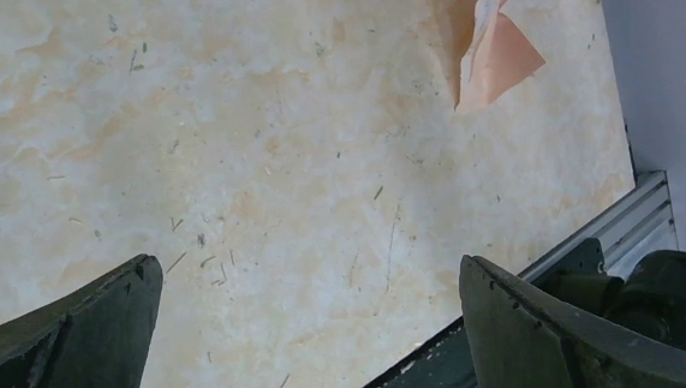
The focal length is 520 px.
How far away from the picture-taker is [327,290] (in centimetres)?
40.2

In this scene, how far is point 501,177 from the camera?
538 mm

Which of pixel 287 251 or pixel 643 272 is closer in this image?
pixel 287 251

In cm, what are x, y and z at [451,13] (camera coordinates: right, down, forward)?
(10.1, -16.9, 49.7)

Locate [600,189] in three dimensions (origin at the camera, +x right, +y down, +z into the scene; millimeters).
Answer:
(316, -6, 660)

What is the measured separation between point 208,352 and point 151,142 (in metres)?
0.144

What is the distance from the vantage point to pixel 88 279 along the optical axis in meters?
0.295

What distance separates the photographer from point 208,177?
0.344 meters

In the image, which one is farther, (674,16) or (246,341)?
(674,16)

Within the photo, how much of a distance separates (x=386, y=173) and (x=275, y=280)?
0.443ft

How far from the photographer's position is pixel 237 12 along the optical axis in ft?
1.180

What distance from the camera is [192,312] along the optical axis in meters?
0.334

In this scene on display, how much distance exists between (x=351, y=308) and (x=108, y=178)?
0.211m

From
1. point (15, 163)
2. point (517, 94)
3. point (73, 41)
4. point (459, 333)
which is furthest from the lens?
point (517, 94)

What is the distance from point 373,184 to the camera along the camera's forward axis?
17.04 inches

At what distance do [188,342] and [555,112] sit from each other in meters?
0.473

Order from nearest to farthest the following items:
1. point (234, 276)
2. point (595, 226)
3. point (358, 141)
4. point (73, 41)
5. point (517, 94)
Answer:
point (73, 41) < point (234, 276) < point (358, 141) < point (517, 94) < point (595, 226)

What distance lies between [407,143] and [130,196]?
0.242 m

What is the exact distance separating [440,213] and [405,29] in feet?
0.546

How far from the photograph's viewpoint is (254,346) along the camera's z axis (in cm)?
36.2

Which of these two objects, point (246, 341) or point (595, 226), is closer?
point (246, 341)

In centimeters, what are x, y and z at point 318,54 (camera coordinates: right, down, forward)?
(-1.9, -10.7, 40.2)

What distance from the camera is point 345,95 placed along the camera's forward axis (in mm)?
417
